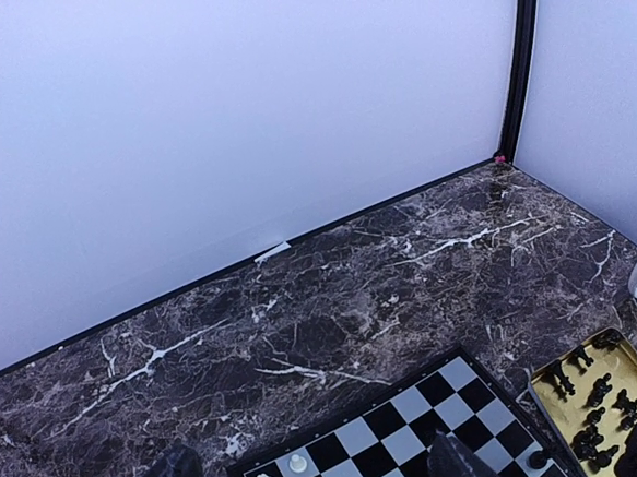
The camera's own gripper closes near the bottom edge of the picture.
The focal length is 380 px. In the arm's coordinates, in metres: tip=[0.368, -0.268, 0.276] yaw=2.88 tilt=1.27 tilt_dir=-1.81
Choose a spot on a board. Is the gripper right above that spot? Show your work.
Board: at (366, 455)
Spot straight below the gripper: below the picture
Error right in the picture ≈ 0.032 m
Error up in the picture ≈ 0.086 m
Picture right, in the arm's axes = (cos(yaw), sin(yaw)) = (cos(2.88), sin(2.88)) = (-0.966, 0.259)
Picture up, in the arm's axes = (-sin(yaw), cos(yaw)) = (-0.259, -0.966)
Move = error right · picture right + error up · picture up = 0.032 · (-0.966, 0.259) + 0.086 · (-0.259, -0.966) = (-0.053, -0.075) m
Target = tip + move = (0.368, -0.268) + (-0.053, -0.075) = (0.315, -0.343) m
Length of the move = √((-0.053)² + (-0.075)²) = 0.092 m
Lined up (within 0.02 m)? 0.092 ≥ 0.02, so no
